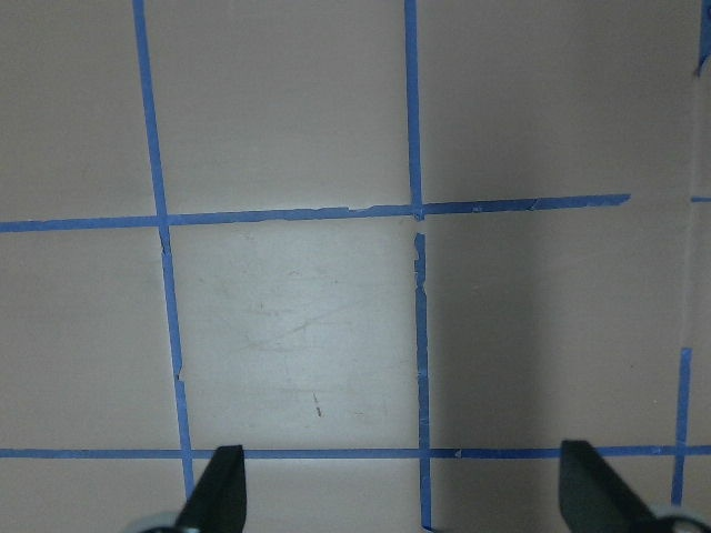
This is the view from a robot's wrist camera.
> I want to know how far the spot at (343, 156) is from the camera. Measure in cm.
Approximately 46.4 centimeters
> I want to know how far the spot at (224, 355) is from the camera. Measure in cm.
Approximately 50.4 centimeters
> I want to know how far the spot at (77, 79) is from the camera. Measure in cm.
Approximately 47.0 centimeters
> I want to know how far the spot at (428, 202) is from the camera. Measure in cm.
Approximately 46.6 centimeters
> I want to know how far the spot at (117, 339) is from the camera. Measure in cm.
Approximately 51.0 centimeters
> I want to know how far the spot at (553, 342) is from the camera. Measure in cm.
Approximately 47.8 centimeters
